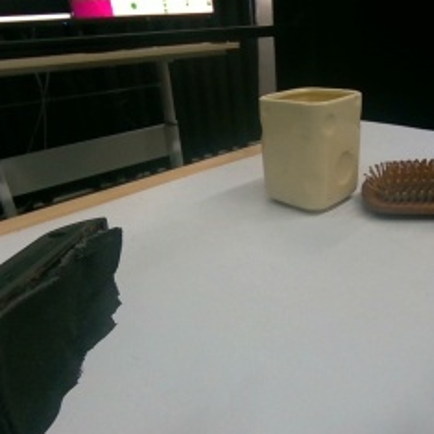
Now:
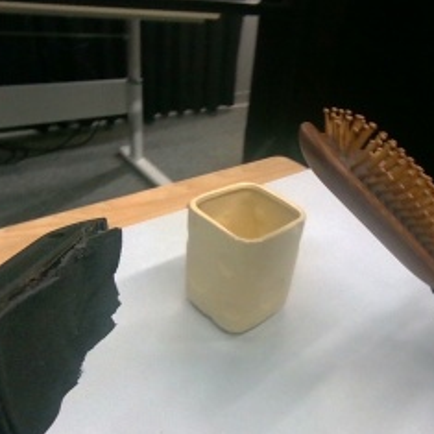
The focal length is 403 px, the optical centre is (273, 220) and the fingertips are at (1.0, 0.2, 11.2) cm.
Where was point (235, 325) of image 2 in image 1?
[316, 202]
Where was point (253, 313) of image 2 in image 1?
[331, 186]
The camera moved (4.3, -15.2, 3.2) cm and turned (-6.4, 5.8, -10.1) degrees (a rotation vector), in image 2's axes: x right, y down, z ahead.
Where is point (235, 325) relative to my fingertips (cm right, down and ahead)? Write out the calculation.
Same point in image 1: (316, 202)
Lens distortion: small
Without the rotation = (316, 202) rotated by (6.4, -5.8, 10.1) degrees = (282, 161)
Disparity in y = 161 − 325 = -164 px
Pixels from centre = 161 − 220 = -59 px
Depth = (focal length × move down − pixels from centre × move ahead) / disparity = (403 × (-15.2) − (-59) × 3.2) / (-164) = (-6125.6 − (-188.8)) / (-164) = -5936.8 / (-164) = 36.2 cm
Right of the camera = (x − centre x) × depth / focal length = (235 − 273) × 36.2 / 403 = -3.4 cm
Down from the camera = (y − centre y) × depth / focal length = (325 − 220) × 36.2 / 403 = 9.4 cm
Offset = (right, down, depth) − fingertips = (-3.4, 9.4, 36.2) − (1.0, 0.2, 11.2) = (-4.4, 9.2, 25.0) cm
Between the fingers? no
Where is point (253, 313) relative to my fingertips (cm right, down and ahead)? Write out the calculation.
Same point in image 1: (331, 186)
Lens distortion: small
Without the rotation = (331, 186) rotated by (6.4, -5.8, 10.1) degrees = (300, 148)
Disparity in y = 148 − 313 = -165 px
Pixels from centre = 148 − 220 = -72 px
Depth = (focal length × move down − pixels from centre × move ahead) / disparity = (403 × (-15.2) − (-72) × 3.2) / (-165) = (-6125.6 − (-230.4)) / (-165) = -5895.2 / (-165) = 35.7 cm
Right of the camera = (x − centre x) × depth / focal length = (253 − 273) × 35.7 / 403 = -1.8 cm
Down from the camera = (y − centre y) × depth / focal length = (313 − 220) × 35.7 / 403 = 8.2 cm
Offset = (right, down, depth) − fingertips = (-1.8, 8.2, 35.7) − (1.0, 0.2, 11.2) = (-2.8, 8.0, 24.5) cm
Between the fingers? no
